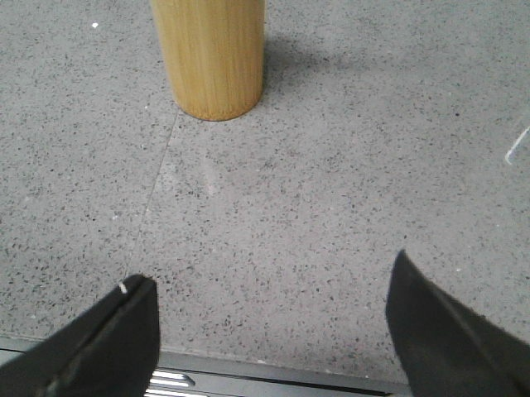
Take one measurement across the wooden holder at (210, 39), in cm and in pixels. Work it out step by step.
Actual span ≈ 7.5 cm
Opposite edges: (164, 60), (262, 60)
Span in pixels = 262 - 164 = 98 px
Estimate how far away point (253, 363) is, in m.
0.24
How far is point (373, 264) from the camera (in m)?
0.28
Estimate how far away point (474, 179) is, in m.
0.32
